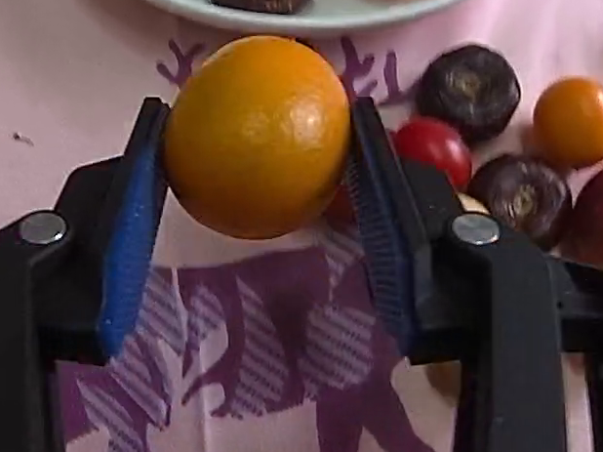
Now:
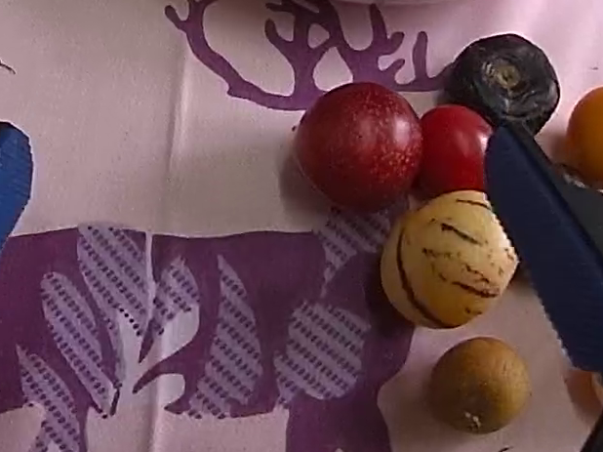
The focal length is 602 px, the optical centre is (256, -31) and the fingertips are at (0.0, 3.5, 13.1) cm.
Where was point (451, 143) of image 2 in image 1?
[423, 152]
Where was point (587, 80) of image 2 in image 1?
[549, 72]
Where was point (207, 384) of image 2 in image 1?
[243, 388]
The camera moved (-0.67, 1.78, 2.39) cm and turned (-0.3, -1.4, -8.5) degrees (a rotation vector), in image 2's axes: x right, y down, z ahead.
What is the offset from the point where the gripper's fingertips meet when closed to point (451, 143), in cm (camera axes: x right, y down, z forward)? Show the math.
Same point in image 1: (423, 152)
Lens distortion: too large to triangulate
Depth by eye ≈ 16.9 cm
Right of the camera ≈ 5.9 cm
Down from the camera ≈ 5.2 cm
From the fingertips = (right, down, depth) − fingertips = (5.9, 5.2, 16.9) − (0.0, 3.5, 13.1) = (5.9, 1.7, 3.8) cm
Between the fingers? no
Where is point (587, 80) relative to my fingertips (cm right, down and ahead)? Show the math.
Same point in image 1: (549, 72)
Lens distortion: too large to triangulate
Depth by eye ≈ 21.8 cm
Right of the camera ≈ 13.7 cm
Down from the camera ≈ 4.6 cm
From the fingertips = (right, down, depth) − fingertips = (13.7, 4.6, 21.8) − (0.0, 3.5, 13.1) = (13.7, 1.1, 8.7) cm
Between the fingers? no
